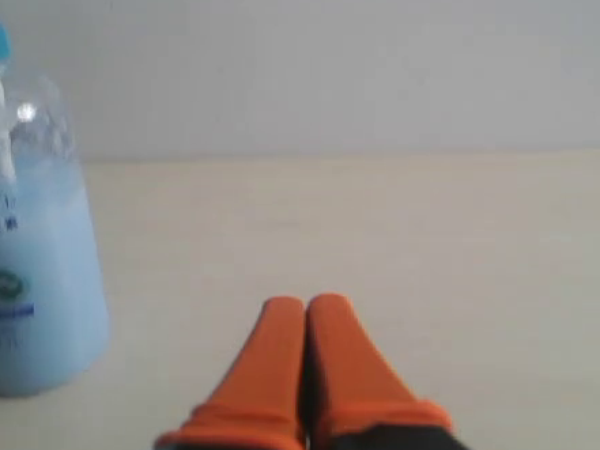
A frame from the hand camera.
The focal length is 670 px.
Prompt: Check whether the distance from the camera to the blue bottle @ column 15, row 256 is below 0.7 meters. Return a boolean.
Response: True

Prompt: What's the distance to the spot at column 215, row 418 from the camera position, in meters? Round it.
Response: 0.08 meters

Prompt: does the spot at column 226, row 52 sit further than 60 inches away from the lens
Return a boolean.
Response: False

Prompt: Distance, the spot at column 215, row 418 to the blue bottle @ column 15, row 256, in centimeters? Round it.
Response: 33 centimeters

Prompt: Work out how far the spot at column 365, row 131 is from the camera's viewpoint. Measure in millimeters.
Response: 705 millimeters

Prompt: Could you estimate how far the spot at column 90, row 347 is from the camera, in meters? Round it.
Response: 0.44 meters

